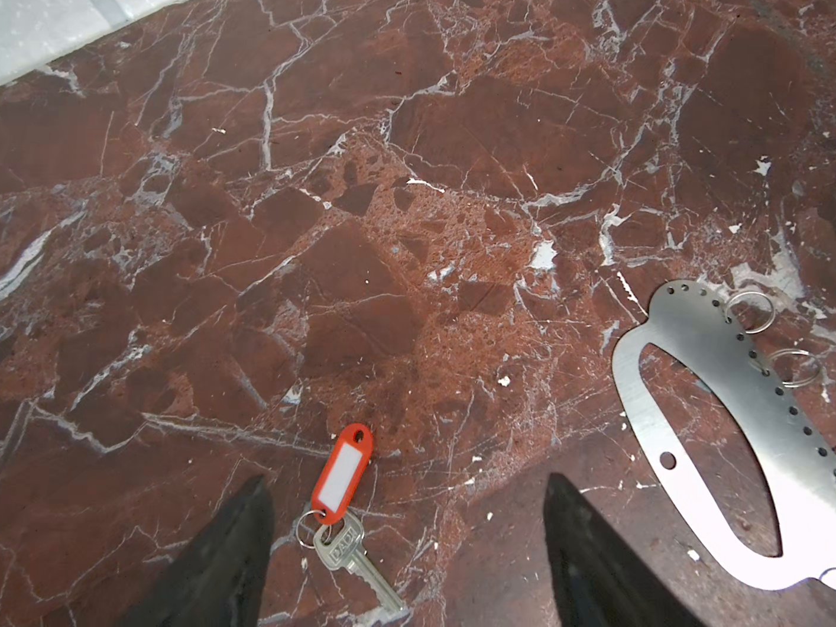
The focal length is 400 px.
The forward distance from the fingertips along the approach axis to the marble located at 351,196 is 0.21 meters.
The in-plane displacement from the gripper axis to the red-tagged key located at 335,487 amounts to 0.04 meters to the left and 0.10 meters down.
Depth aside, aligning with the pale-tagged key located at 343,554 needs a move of 0.03 meters to the left and 0.13 meters down.
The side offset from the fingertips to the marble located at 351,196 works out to 0.04 meters to the left.
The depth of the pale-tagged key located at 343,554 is 0.21 meters.
